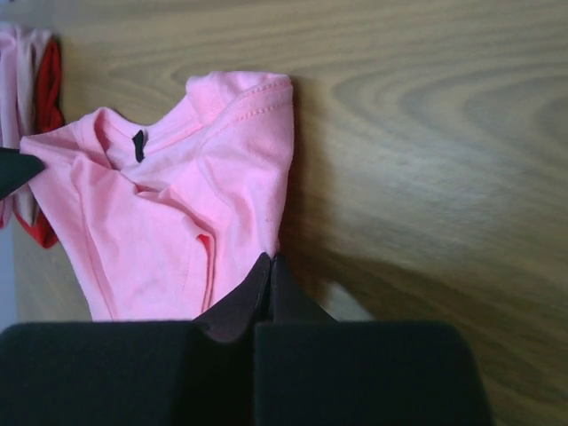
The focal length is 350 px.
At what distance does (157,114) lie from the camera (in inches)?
9.09

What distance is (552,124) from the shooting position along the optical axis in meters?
0.093

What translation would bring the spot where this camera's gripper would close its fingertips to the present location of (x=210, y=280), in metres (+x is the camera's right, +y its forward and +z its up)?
(-0.035, 0.042, -0.016)

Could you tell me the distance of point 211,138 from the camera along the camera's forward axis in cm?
16.0

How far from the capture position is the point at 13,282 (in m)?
0.680

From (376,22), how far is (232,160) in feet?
0.256

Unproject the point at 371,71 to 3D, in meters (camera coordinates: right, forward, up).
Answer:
(0.031, 0.126, 0.052)

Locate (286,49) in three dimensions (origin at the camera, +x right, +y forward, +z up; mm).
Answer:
(0, 152, 73)

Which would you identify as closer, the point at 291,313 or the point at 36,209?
the point at 291,313

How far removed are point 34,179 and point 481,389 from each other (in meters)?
0.338

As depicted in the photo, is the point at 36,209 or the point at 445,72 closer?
the point at 445,72

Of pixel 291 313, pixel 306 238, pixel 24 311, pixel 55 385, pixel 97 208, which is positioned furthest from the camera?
pixel 24 311

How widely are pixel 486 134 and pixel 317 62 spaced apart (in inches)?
2.83

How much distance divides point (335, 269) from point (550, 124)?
87 mm

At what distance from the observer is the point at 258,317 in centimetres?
8.5

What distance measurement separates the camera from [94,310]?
287 mm

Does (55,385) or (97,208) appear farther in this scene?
(97,208)

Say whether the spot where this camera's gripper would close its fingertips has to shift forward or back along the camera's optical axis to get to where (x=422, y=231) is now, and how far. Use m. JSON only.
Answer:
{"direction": "back", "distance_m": 0.030}

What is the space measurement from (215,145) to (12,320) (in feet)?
2.637

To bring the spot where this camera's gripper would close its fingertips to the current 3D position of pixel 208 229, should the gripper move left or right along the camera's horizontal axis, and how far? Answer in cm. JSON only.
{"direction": "left", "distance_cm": 3.7}

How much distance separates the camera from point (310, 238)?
0.153 meters

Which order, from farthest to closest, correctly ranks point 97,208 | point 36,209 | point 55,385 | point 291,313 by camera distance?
point 36,209 > point 97,208 > point 291,313 > point 55,385

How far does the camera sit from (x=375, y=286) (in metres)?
0.133

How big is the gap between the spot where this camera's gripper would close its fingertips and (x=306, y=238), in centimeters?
1.8

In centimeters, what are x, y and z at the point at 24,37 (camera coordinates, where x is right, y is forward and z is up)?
(-25.7, 33.8, 17.4)

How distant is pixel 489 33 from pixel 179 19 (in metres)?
0.172

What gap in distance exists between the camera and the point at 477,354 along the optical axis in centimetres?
11.1
